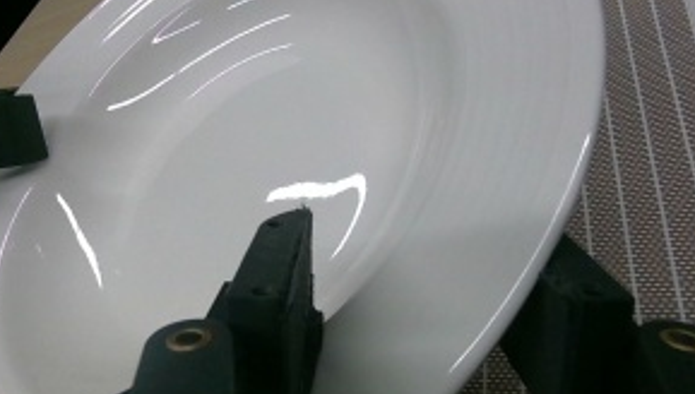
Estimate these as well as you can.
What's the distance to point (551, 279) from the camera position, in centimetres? Approx. 7.3 centimetres.
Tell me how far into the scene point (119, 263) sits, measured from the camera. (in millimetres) Approx. 173 millimetres.
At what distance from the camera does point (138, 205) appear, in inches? Approx. 7.2 inches.
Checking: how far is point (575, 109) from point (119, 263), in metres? Approx. 0.149 metres.
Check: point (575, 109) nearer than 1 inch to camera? No.
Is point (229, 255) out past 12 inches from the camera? No.
